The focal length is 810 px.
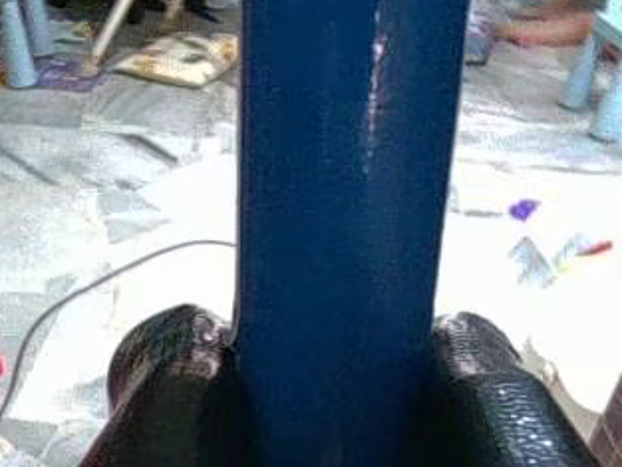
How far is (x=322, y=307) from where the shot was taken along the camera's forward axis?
0.076 metres

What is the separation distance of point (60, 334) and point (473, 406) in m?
1.274

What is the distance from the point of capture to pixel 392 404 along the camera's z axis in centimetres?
8.1

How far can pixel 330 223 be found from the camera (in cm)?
7.3

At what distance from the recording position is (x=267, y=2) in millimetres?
70

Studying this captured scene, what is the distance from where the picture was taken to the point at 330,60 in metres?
0.070

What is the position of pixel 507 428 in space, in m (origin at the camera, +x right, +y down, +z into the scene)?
(0.017, 0.017, 0.072)

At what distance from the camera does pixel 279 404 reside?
0.079 meters

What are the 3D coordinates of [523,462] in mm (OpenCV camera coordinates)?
(18, 19, 68)

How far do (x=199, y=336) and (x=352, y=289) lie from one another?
0.060ft

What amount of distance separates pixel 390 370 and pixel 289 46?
1.26 inches

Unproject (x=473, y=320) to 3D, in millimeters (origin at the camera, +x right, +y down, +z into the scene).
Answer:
(18, 10, 91)

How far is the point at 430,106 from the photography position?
7.4cm

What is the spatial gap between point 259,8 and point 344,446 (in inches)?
1.66

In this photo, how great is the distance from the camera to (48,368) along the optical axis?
3.930ft

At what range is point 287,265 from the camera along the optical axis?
7.5 centimetres
